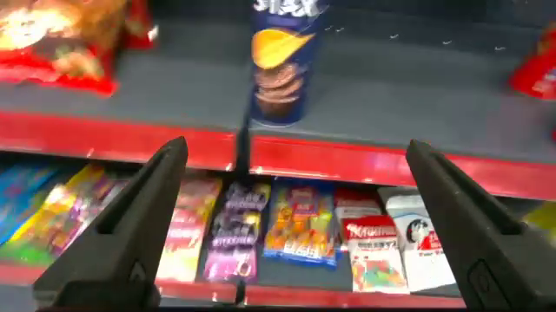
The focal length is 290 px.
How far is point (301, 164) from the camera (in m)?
0.302
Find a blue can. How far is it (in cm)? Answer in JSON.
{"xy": [288, 18], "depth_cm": 23.3}
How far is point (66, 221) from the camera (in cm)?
62.8
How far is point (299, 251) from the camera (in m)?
0.613
